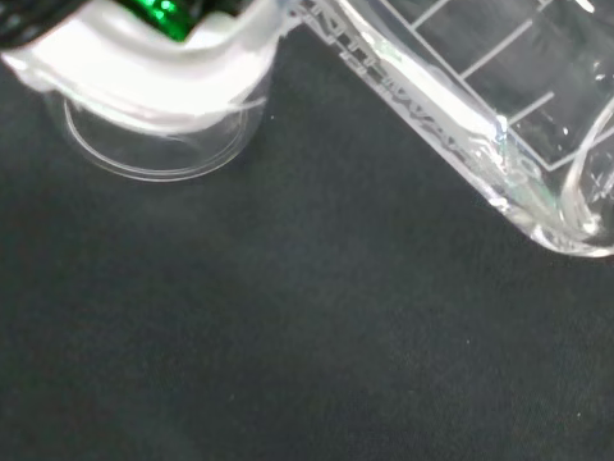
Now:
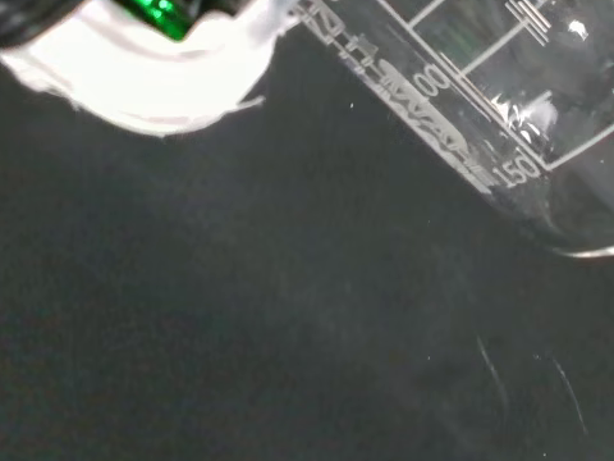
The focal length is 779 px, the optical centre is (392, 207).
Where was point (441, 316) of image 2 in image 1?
[586, 367]
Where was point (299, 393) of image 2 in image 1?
out of view
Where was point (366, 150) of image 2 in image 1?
[466, 196]
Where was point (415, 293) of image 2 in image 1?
[548, 343]
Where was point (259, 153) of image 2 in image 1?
[349, 211]
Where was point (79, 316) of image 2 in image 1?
[177, 396]
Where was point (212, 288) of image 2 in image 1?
[316, 355]
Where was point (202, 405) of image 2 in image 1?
out of view
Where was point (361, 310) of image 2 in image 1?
[487, 367]
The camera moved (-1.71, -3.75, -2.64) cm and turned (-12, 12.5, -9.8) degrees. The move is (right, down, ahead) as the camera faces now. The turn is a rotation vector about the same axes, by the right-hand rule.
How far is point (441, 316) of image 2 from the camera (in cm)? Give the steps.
Match in image 1: (586, 367)
Lens distortion: small
With the camera's turn undone = (586, 367) rotated by (12, -12.5, 9.8) degrees = (395, 215)
Shift in y = 215 - 316 = -101 px
Pixels from centre = 215 - 207 = 8 px
Depth = (focal length · move down - pixels from centre · move ahead) / shift = (779 · (-3.75) - 8 · (-2.64)) / (-101) = (-2921.25 - (-21.12)) / (-101) = -2900.13 / (-101) = 28.7 cm
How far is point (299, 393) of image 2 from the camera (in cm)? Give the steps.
Match in image 1: out of view, so can't triangulate
Depth by eye ≈ 25.1 cm
